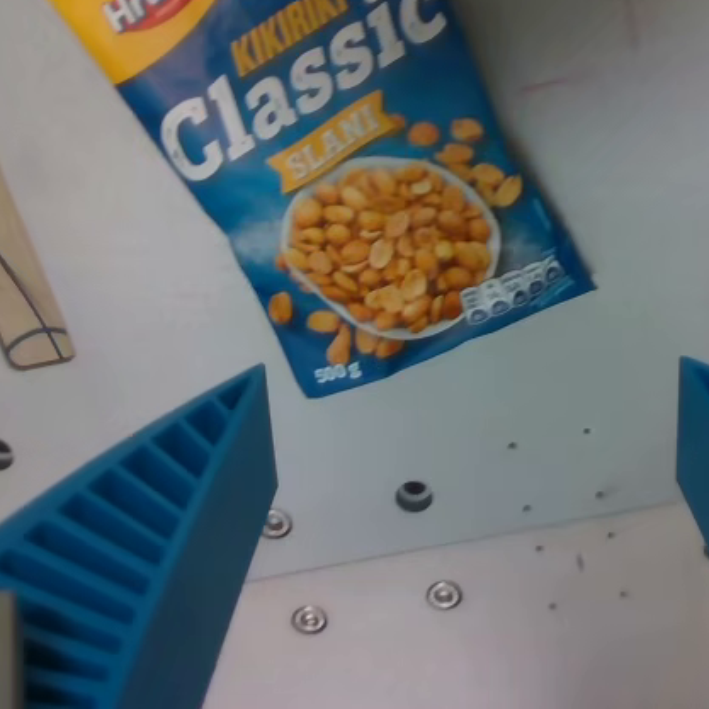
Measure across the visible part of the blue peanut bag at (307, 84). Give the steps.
Physical size ≈ 12.3 cm
Edges: (163, 151), (455, 16)
Size in pixels = √((455 - 163)² + (151 - 16)²) = 322 px
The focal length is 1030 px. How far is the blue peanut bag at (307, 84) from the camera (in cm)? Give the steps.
Depth = focal length × physical size / size in pixels = 1030 × 12.3 / 322 = 39.3 cm
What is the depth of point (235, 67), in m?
0.381
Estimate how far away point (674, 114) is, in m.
0.423
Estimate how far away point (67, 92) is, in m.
0.417
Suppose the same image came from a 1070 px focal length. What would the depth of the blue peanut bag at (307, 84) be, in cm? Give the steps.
Depth = focal length × physical size / size in pixels = 1070 × 12.3 / 322 = 40.9 cm
